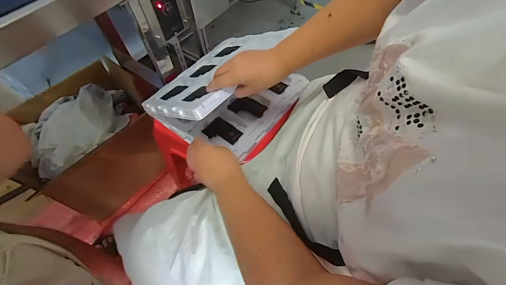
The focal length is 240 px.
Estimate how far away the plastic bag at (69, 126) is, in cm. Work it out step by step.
Edges: (31, 161), (125, 92)
Real size ~ 37.9 cm
Apparent size = sqrt((125 - 31)**2 + (161 - 92)**2) = 117 px
Distance from the camera = focal length * real size / apparent size = 240 * 37.9 / 117 = 77.7 cm
